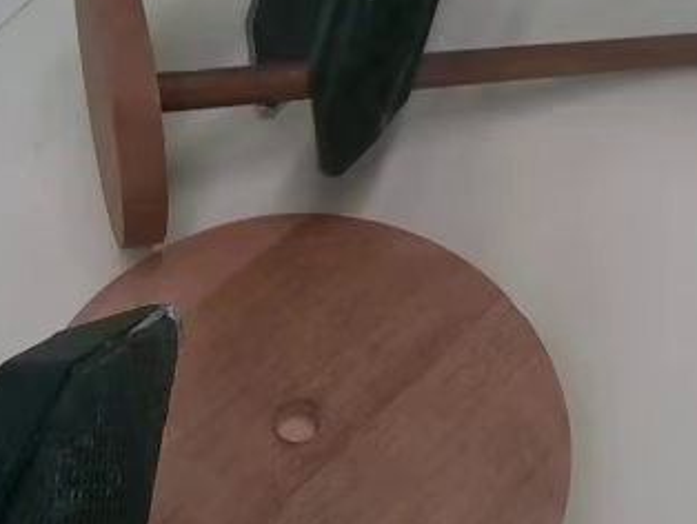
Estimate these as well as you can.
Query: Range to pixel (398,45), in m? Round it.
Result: 0.23 m
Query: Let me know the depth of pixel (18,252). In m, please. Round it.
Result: 0.27 m
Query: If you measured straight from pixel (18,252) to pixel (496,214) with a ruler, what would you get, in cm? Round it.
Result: 15 cm
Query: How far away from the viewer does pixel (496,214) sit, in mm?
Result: 277 mm
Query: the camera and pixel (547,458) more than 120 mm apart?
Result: Yes
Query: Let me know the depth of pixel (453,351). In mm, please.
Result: 236 mm
